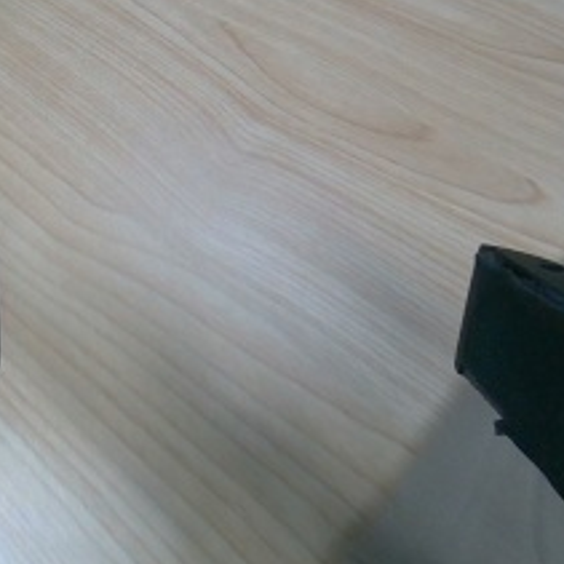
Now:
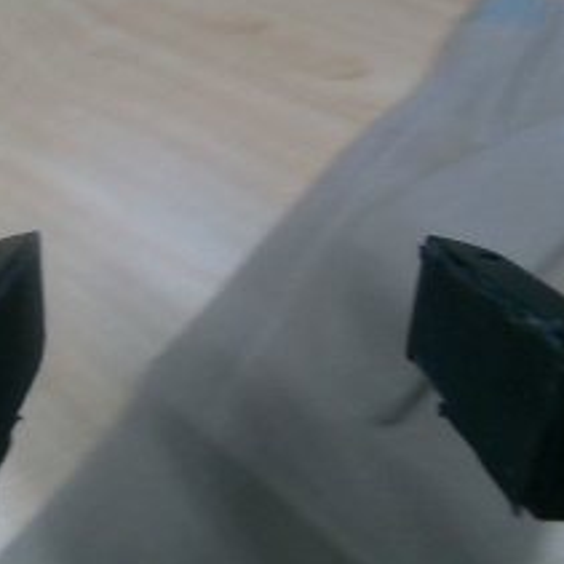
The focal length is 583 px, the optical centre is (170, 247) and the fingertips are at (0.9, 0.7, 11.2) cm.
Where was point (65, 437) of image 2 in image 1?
out of view
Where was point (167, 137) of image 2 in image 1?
[332, 265]
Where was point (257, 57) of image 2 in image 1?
[425, 170]
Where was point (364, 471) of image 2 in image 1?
out of view
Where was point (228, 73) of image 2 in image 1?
[394, 189]
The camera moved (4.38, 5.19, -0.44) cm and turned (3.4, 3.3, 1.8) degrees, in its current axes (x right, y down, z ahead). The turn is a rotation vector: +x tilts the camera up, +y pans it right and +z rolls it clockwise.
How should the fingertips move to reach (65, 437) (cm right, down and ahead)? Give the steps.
Match in image 1: out of view, so can't triangulate
Depth by eye: about 14.6 cm
Right of the camera = (x - centre x) * depth / focal length = (65 - 170) * 14.6 / 583 = -2.6 cm
Down from the camera = (y - centre y) * depth / focal length = (437 - 247) * 14.6 / 583 = 4.8 cm
From the fingertips = (right, down, depth) - fingertips = (-2.6, 4.8, 14.6) - (0.9, 0.7, 11.2) = (-3.5, 4.1, 3.4) cm
Between the fingers? no
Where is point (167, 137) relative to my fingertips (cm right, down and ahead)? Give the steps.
Match in image 1: (332, 265)
Lens distortion: small
With the camera's turn undone = (332, 265) rotated by (-3.4, -3.3, -1.8) degrees = (298, 295)
Disparity in y = 295 - 137 = 158 px
Pixels from centre = 295 - 247 = 48 px
Depth = (focal length * move down - pixels from centre * move ahead) / disparity = (583 * 5.19 - 48 * (-0.44)) / 158 = (3025.77 - (-21.12)) / 158 = 3046.89 / 158 = 19.3 cm
Right of the camera = (x - centre x) * depth / focal length = (167 - 170) * 19.3 / 583 = -0.1 cm
Down from the camera = (y - centre y) * depth / focal length = (137 - 247) * 19.3 / 583 = -3.6 cm
From the fingertips = (right, down, depth) - fingertips = (-0.1, -3.6, 19.3) - (0.9, 0.7, 11.2) = (-1.0, -4.3, 8.1) cm
Between the fingers? no
